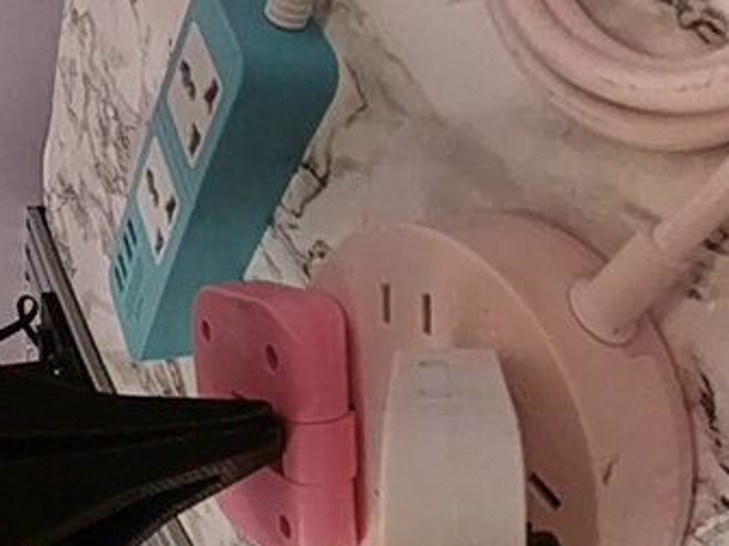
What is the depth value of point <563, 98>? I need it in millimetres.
136 millimetres
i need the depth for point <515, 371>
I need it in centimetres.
12.4 centimetres
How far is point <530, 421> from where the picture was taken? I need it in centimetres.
12.2 centimetres
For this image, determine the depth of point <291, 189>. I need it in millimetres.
238 millimetres
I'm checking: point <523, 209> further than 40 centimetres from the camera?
No
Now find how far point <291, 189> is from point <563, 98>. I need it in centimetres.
11.9 centimetres
